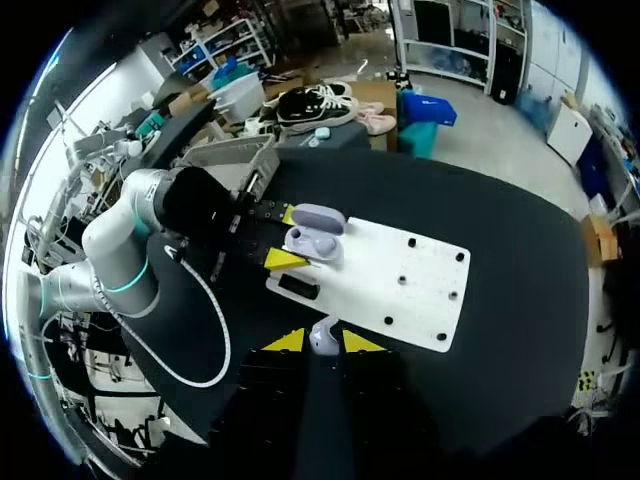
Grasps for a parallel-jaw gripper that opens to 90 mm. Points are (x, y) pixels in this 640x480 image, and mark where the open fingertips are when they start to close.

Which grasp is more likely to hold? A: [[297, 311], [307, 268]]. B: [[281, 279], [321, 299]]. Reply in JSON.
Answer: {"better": "A", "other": "blocked"}

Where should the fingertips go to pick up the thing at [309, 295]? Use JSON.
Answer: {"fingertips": [[296, 301], [306, 275]]}

